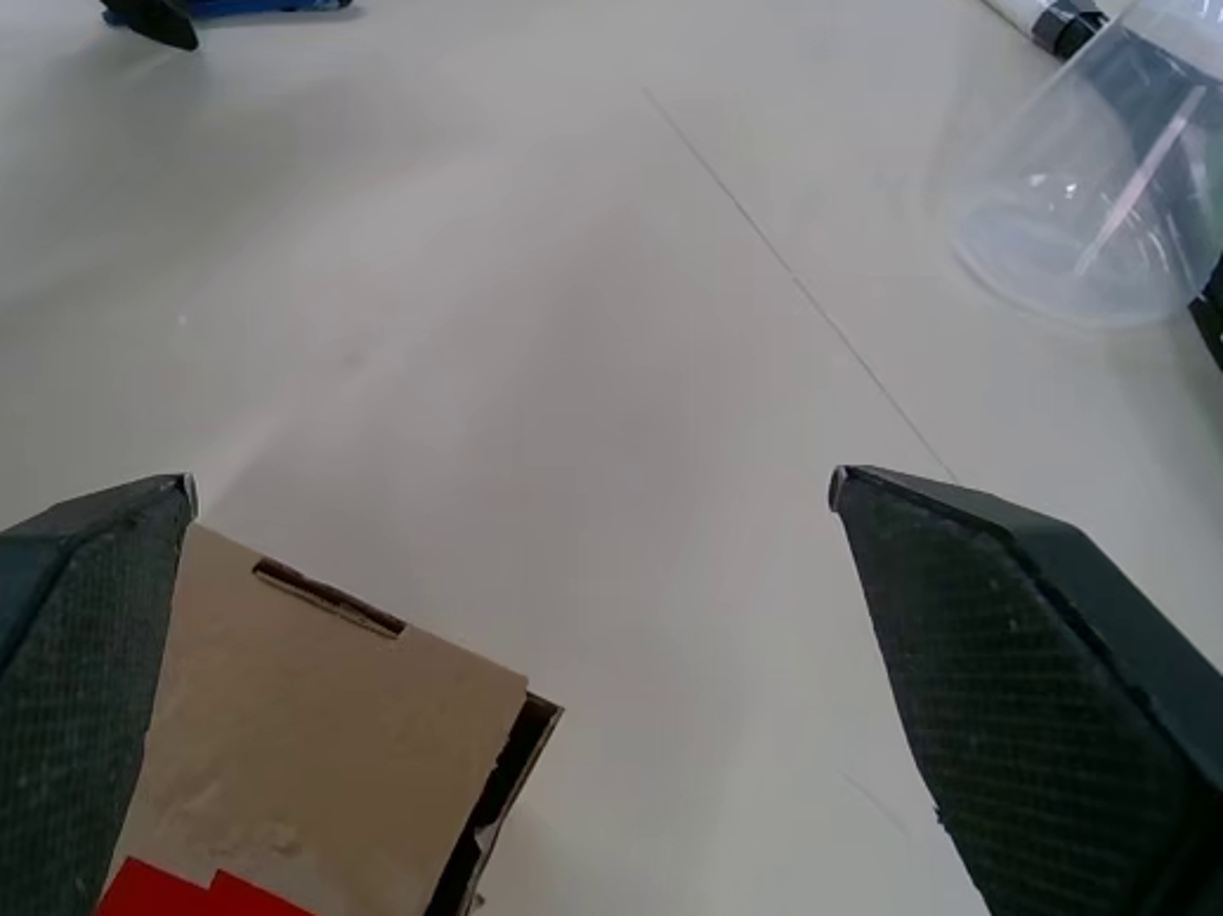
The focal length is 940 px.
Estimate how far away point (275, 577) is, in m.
0.146
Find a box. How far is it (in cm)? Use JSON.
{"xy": [341, 759], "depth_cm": 12.8}
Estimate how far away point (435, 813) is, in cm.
12.2
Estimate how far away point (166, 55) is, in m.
0.422
